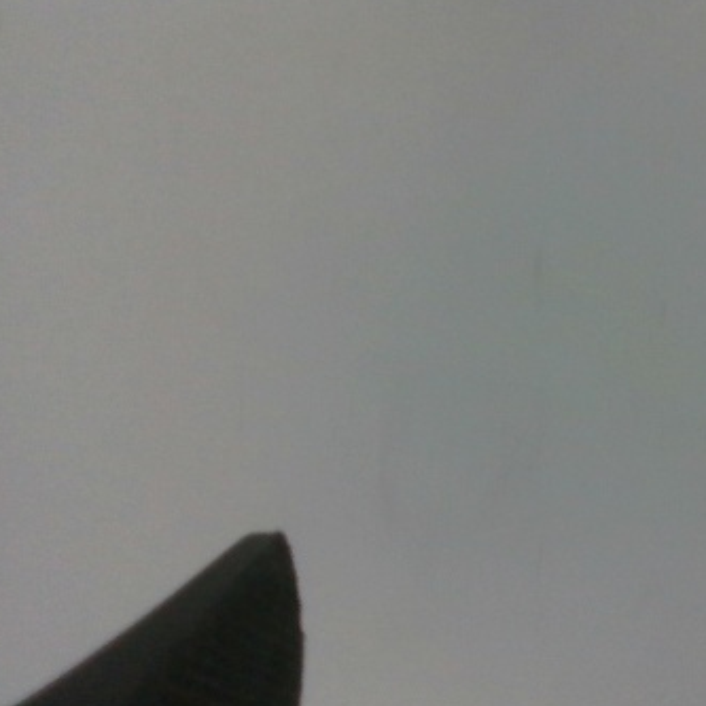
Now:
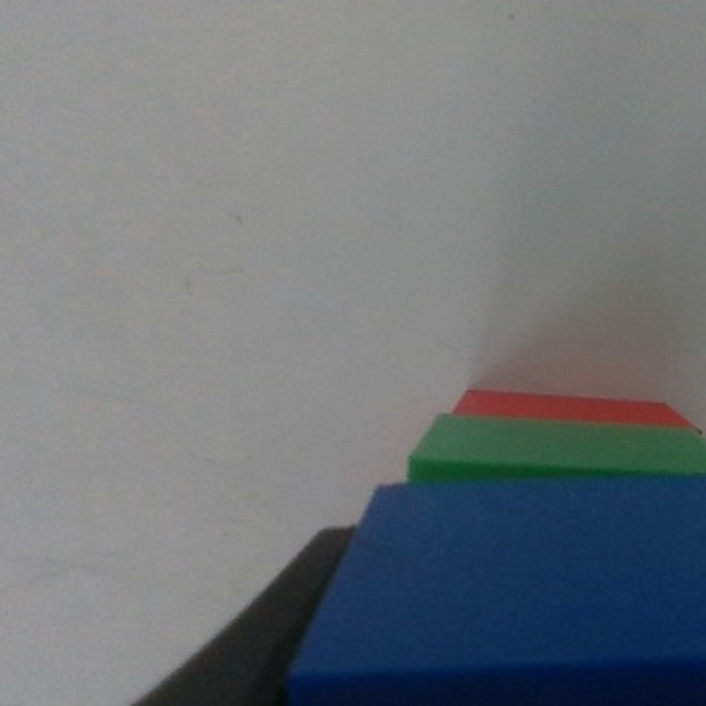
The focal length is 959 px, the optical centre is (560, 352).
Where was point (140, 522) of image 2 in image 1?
out of view
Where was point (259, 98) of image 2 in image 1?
out of view
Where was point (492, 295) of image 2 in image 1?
out of view
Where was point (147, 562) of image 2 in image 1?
out of view
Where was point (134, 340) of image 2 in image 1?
out of view
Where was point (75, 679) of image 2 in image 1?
out of view
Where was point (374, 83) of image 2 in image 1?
out of view
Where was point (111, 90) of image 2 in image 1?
out of view
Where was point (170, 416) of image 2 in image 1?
out of view
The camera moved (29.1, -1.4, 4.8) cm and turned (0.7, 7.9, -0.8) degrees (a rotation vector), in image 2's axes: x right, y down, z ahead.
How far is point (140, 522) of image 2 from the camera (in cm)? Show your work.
Match in image 1: out of view, so can't triangulate
Depth ~ 24.1 cm
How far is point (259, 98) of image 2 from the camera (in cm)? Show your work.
Match in image 1: out of view, so can't triangulate
Depth ~ 23.8 cm
